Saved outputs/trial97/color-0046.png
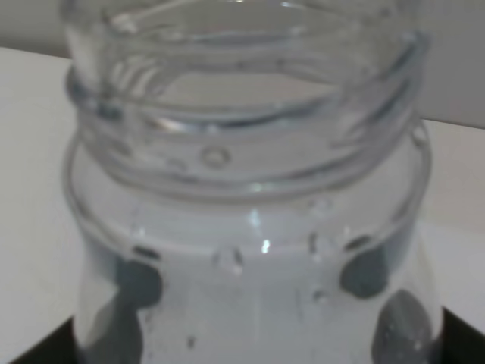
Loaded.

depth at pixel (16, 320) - 21 centimeters
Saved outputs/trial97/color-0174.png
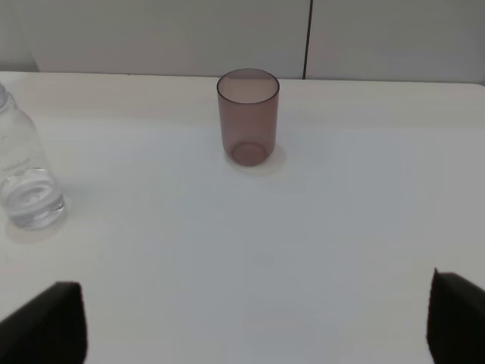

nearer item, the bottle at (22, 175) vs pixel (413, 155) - the bottle at (22, 175)
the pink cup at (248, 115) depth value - 50 centimeters
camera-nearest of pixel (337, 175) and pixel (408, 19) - pixel (337, 175)
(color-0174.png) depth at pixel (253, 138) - 53 centimeters
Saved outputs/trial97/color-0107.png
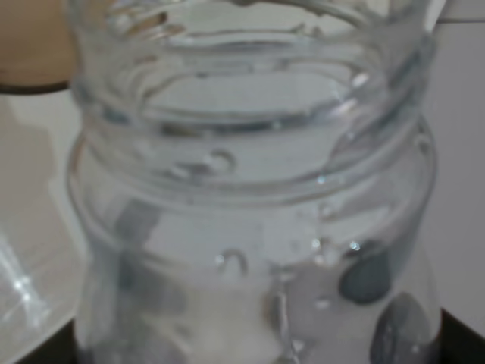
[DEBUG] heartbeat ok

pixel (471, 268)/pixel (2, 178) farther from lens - pixel (471, 268)
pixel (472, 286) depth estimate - 36 centimeters
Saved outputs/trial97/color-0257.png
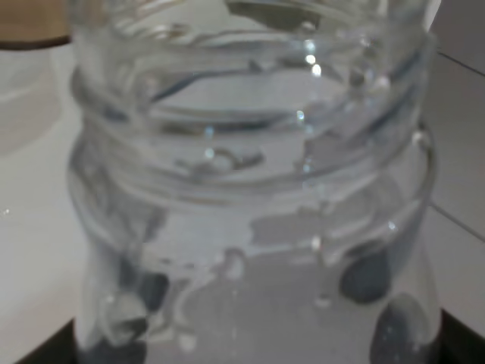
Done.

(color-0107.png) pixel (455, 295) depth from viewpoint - 35 centimeters
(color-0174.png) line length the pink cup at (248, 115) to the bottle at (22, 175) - 23 centimeters
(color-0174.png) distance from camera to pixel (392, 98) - 66 centimeters
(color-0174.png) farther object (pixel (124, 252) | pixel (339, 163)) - pixel (339, 163)
